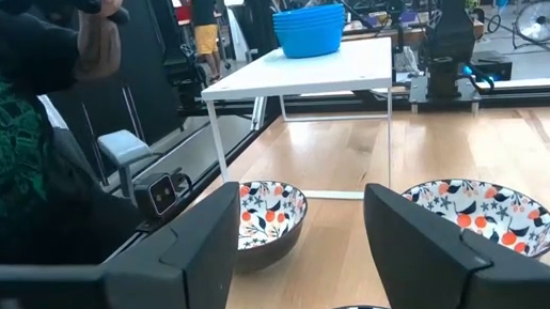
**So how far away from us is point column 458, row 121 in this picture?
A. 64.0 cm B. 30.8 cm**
A

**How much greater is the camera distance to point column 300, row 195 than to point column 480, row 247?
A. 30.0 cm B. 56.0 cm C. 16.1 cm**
A

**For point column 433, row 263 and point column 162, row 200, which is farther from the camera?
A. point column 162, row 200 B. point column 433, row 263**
A

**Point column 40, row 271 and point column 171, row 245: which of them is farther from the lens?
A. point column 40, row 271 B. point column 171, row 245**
B

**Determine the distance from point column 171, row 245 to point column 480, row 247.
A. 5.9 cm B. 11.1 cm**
A

